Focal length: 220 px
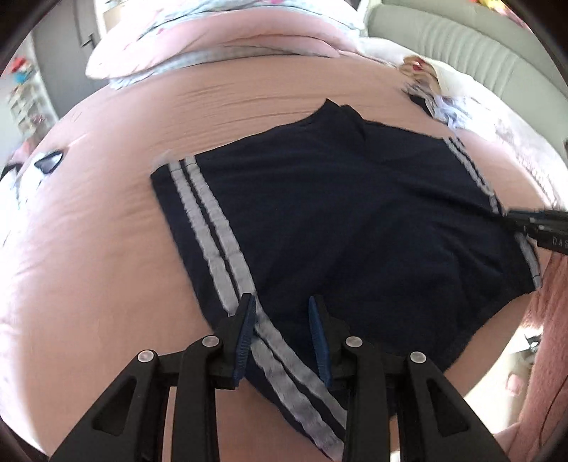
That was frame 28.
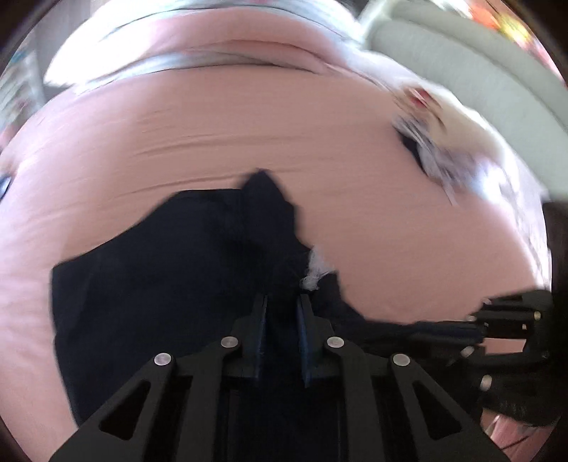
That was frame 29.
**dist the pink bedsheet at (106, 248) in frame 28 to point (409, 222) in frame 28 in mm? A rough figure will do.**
Roughly 276 millimetres.

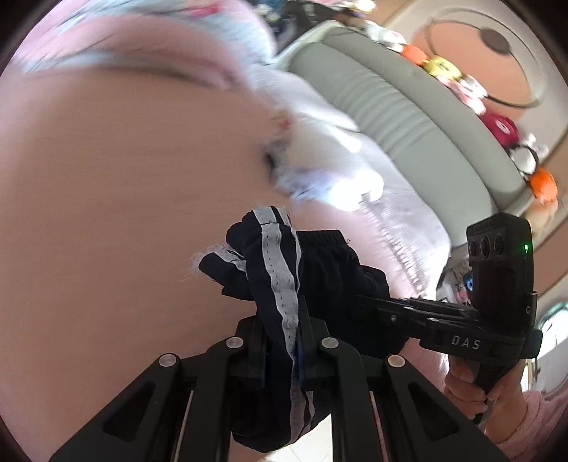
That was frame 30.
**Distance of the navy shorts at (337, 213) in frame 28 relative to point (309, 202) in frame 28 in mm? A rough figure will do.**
Roughly 24 millimetres.

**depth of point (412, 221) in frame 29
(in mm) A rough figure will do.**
Roughly 191 millimetres.

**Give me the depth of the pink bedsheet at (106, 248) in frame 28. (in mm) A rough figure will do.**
Roughly 161 millimetres.

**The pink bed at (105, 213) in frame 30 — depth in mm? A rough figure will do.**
Roughly 181 millimetres.

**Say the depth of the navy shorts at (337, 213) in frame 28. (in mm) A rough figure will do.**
Roughly 170 millimetres.

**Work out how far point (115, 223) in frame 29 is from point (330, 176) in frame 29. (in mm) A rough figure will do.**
Roughly 207 millimetres.

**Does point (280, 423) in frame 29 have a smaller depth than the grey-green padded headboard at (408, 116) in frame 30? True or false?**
True.

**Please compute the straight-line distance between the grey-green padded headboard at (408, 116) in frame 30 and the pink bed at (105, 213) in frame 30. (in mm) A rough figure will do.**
Roughly 1030 millimetres.

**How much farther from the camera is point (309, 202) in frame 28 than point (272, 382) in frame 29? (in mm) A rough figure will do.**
74 millimetres.

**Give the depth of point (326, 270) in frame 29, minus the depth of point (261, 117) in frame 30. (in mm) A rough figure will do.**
-365 millimetres.

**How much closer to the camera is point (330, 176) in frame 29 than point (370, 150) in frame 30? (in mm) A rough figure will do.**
530 millimetres.

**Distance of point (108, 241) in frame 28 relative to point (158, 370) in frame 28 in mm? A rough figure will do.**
Roughly 165 millimetres.

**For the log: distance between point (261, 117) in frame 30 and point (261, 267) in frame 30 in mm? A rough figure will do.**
Roughly 537 millimetres.

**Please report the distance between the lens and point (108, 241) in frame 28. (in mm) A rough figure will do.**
Roughly 165 millimetres.

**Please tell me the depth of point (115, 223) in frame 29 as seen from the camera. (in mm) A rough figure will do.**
Roughly 152 millimetres.

